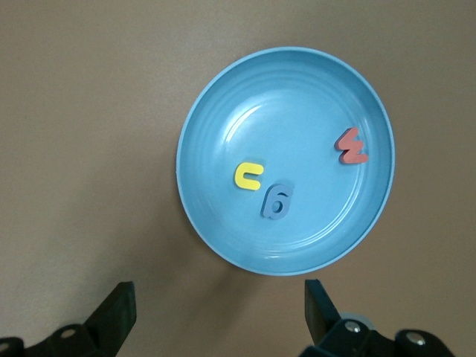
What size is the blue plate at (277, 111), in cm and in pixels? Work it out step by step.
True size ≈ 19.5 cm
Edge pixels: (285, 47), (285, 274)
Apparent size = 274 - 47 = 227 px
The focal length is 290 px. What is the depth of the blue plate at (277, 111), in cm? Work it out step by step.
Distance from the camera = focal length × true size / apparent size = 290 × 19.5 / 227 = 24.9 cm
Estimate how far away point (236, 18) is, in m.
0.25
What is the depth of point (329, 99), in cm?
26.4
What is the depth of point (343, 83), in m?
0.26
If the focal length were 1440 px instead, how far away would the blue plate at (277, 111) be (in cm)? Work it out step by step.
Distance from the camera = focal length × true size / apparent size = 1440 × 19.5 / 227 = 123.7 cm
